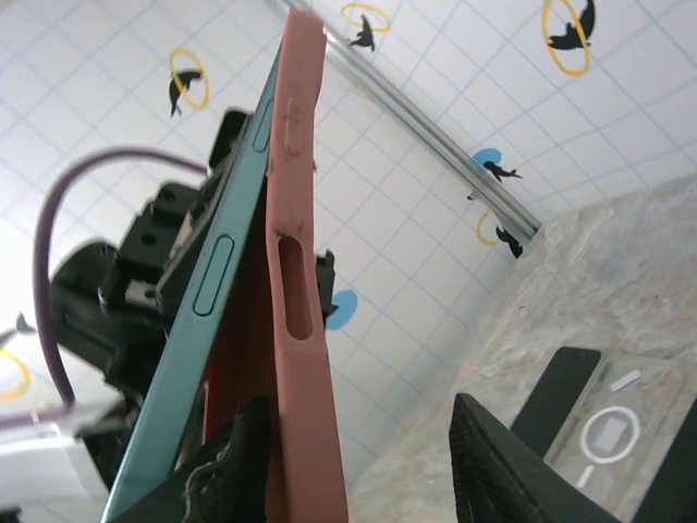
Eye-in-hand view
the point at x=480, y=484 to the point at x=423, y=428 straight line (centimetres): 60.1
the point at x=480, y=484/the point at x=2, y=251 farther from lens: point at x=2, y=251
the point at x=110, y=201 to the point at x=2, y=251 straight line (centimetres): 17.3
